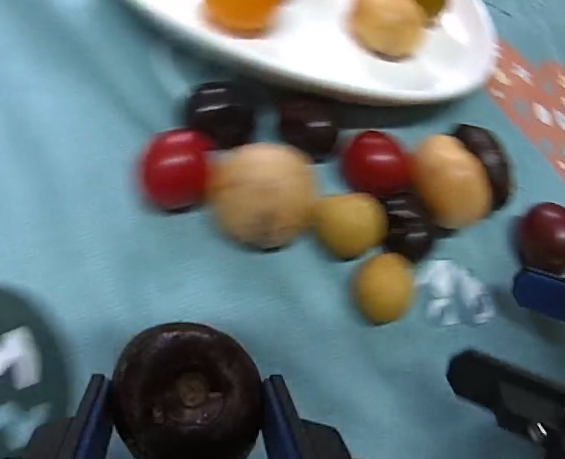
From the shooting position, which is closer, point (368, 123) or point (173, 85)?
point (173, 85)

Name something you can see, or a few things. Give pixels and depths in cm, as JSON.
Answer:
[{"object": "dark brown round fruit", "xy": [187, 408], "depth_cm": 10.3}]

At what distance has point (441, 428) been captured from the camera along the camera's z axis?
0.173 m

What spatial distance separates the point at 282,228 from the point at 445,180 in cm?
7.8

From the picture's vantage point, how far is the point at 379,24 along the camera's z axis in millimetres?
234

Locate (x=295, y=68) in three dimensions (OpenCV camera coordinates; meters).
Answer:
(0.008, -0.068, 0.186)

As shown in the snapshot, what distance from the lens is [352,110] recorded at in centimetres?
22.8

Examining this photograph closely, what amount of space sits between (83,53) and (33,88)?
0.103 feet

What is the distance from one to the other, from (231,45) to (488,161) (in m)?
0.132

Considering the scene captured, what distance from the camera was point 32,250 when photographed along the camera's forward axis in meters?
0.155

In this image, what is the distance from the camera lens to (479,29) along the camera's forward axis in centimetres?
26.9

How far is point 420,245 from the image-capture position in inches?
7.53

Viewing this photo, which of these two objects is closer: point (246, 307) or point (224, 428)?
point (224, 428)

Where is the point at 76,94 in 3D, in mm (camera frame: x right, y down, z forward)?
(-93, -65, 192)

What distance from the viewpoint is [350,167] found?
0.200 meters

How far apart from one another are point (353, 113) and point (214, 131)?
0.079 m

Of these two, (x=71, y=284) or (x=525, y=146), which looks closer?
(x=71, y=284)

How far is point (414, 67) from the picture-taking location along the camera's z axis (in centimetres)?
25.7
